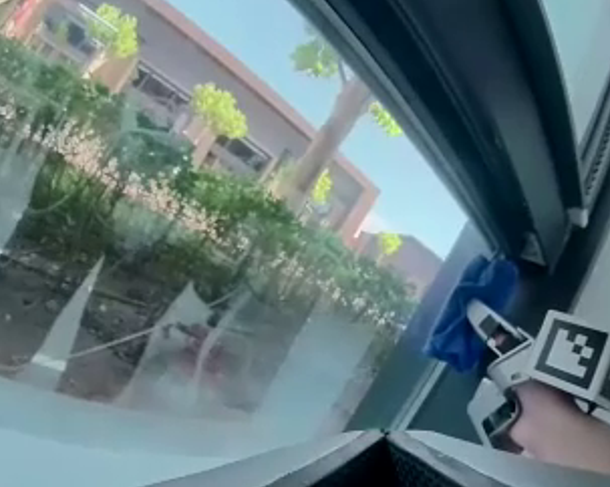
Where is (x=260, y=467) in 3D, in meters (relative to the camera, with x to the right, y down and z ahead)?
(-0.015, 0.062, 0.073)

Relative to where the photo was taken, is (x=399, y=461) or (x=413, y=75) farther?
(x=413, y=75)

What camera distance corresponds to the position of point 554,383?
172mm

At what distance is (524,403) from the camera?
20.5 cm

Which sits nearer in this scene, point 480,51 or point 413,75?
point 480,51

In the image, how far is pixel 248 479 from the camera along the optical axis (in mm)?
67

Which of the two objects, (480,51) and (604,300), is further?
(604,300)

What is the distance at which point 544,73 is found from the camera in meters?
0.186

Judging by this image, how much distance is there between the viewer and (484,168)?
0.905ft

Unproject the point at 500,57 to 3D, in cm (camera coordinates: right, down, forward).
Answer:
(12.8, -13.7, 17.2)

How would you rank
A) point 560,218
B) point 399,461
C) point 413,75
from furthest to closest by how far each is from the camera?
point 560,218 → point 413,75 → point 399,461

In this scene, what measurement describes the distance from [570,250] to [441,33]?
0.402 meters

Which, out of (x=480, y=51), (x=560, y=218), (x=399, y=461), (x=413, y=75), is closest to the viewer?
(x=399, y=461)

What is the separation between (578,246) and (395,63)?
39.8cm

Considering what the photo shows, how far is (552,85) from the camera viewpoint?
0.191 m

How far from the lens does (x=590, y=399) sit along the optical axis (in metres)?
0.143

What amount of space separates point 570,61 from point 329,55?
0.327 m

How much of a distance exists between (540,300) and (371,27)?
1.384ft

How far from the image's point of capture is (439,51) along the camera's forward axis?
0.543ft

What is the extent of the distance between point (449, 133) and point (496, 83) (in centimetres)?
7.2

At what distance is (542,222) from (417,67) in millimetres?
220

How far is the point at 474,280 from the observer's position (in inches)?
12.94

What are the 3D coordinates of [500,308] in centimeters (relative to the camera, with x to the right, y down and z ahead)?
(23.1, 7.5, 30.9)
